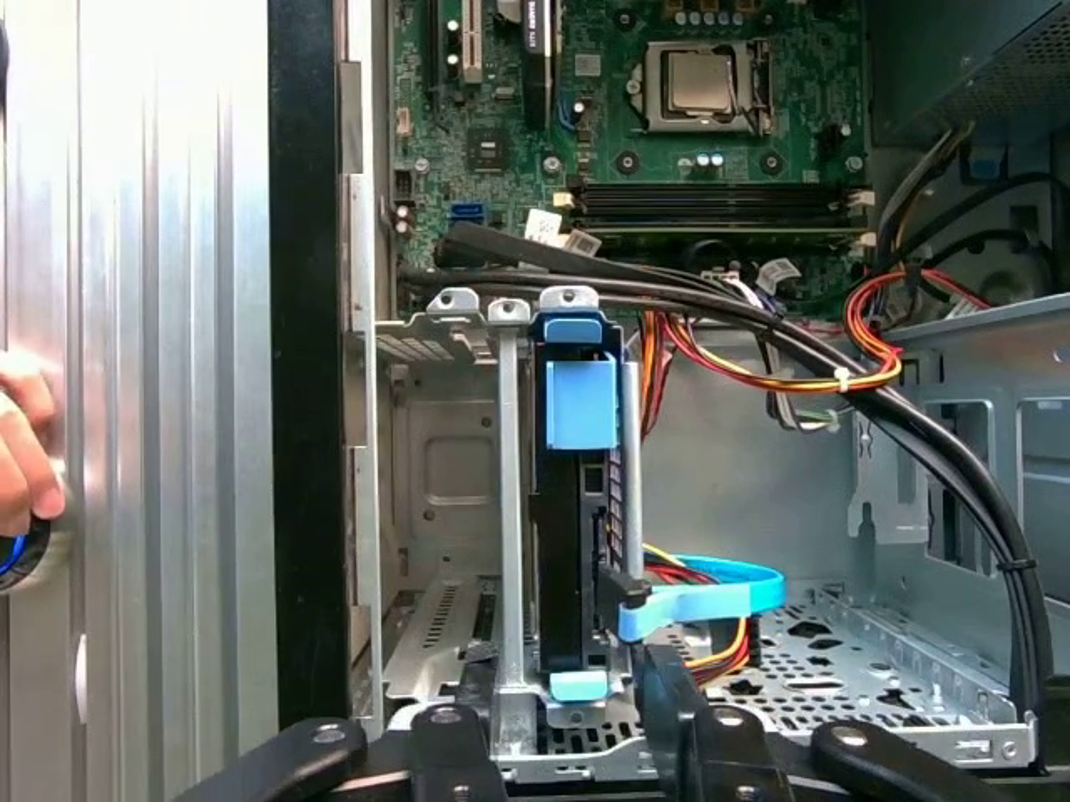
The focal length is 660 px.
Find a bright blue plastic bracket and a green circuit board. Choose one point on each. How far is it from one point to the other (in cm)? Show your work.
Bright blue plastic bracket: at (753, 588), depth ≈ 16.9 cm
Green circuit board: at (815, 49), depth ≈ 34.1 cm
Difference across the image ≈ 25.1 cm
Depth difference = 34.1 - 16.9 = 17.2 cm
Straight-line distance = sqrt(difference across the image^2 + depth difference^2) = sqrt(25.1^2 + 17.2^2) = 30.4 cm
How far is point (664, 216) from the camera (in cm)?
33.0
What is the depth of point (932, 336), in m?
0.291
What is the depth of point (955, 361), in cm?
27.7
